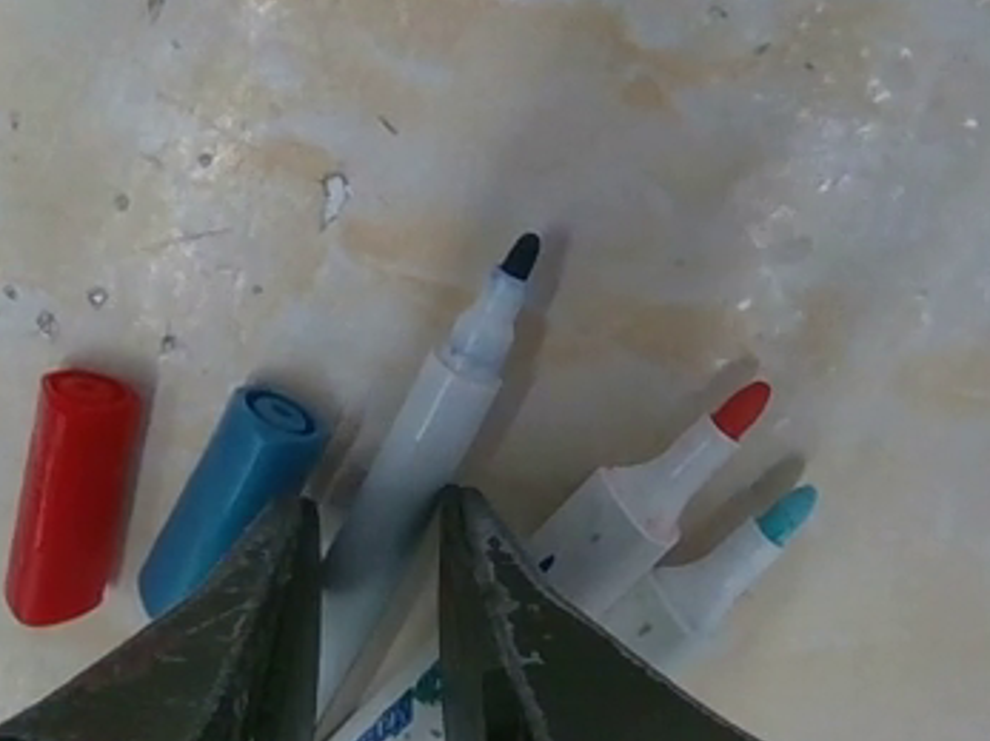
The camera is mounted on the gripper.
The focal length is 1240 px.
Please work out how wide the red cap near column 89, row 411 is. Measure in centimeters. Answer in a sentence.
The span of the red cap near column 89, row 411 from edge to edge is 1.3 cm.
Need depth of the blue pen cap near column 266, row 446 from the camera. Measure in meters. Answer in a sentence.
In this image, the depth of the blue pen cap near column 266, row 446 is roughly 0.143 m.
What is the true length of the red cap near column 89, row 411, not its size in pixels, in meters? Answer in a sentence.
The longest measurement of the red cap near column 89, row 411 is around 0.032 m.
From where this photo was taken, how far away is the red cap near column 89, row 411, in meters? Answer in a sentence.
The depth of the red cap near column 89, row 411 is 0.146 m.
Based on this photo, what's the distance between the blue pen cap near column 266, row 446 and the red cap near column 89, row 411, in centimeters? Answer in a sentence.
The actual distance between the blue pen cap near column 266, row 446 and the red cap near column 89, row 411 is close to 2.2 cm.
